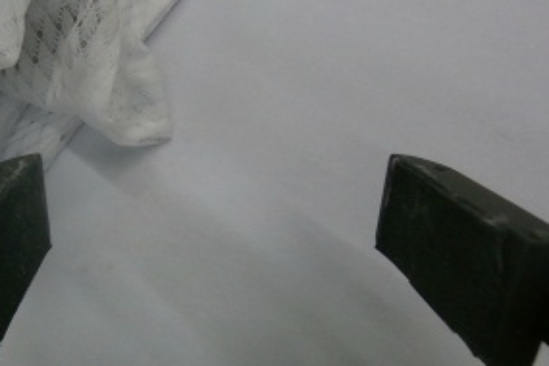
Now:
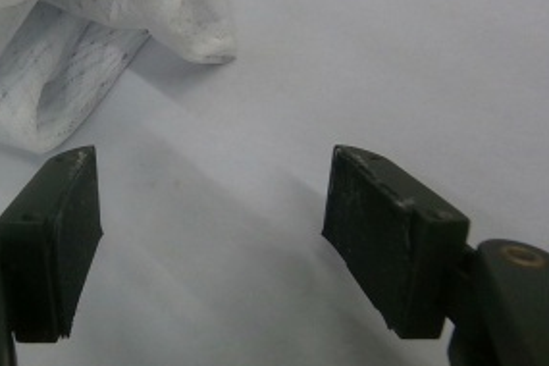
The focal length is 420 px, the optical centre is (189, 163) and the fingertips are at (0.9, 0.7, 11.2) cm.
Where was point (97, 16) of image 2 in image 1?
[34, 100]
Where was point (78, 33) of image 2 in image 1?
[16, 114]
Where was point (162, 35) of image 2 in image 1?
[94, 123]
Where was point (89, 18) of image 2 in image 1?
[27, 100]
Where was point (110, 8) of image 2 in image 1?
[46, 93]
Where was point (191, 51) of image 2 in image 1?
[124, 136]
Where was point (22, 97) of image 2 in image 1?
out of view
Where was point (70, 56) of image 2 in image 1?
[8, 137]
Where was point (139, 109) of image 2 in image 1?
[75, 190]
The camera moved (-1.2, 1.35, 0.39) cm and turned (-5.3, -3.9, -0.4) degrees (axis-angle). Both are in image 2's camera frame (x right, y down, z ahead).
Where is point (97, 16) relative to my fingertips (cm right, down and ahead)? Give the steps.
Same point in image 1: (34, 100)
Lens distortion: small
Without the rotation = (34, 100) rotated by (5.3, 3.9, 0.4) degrees = (64, 60)
Shift in y = 60 - 16 = 44 px
Pixels from centre = 60 - 163 = -103 px
Depth = (focal length * move down - pixels from centre * move ahead) / shift = (420 * 1.35 - (-103) * 0.39) / 44 = (567 - (-40.17)) / 44 = 607.17 / 44 = 13.8 cm
Right of the camera = (x - centre x) * depth / focal length = (97 - 189) * 13.8 / 420 = -3.0 cm
Down from the camera = (y - centre y) * depth / focal length = (16 - 163) * 13.8 / 420 = -4.8 cm
Offset = (right, down, depth) - fingertips = (-3.0, -4.8, 13.8) - (0.9, 0.7, 11.2) = (-3.9, -5.5, 2.6) cm
Between the fingers? no
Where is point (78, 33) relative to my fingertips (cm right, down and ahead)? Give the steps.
Same point in image 1: (16, 114)
Lens distortion: small
Without the rotation = (16, 114) rotated by (5.3, 3.9, 0.4) degrees = (47, 75)
Shift in y = 75 - 33 = 42 px
Pixels from centre = 75 - 163 = -88 px
Depth = (focal length * move down - pixels from centre * move ahead) / shift = (420 * 1.35 - (-88) * 0.39) / 42 = (567 - (-34.32)) / 42 = 601.32 / 42 = 14.3 cm
Right of the camera = (x - centre x) * depth / focal length = (78 - 189) * 14.3 / 420 = -3.8 cm
Down from the camera = (y - centre y) * depth / focal length = (33 - 163) * 14.3 / 420 = -4.4 cm
Offset = (right, down, depth) - fingertips = (-3.8, -4.4, 14.3) - (0.9, 0.7, 11.2) = (-4.7, -5.1, 3.1) cm
Between the fingers? no
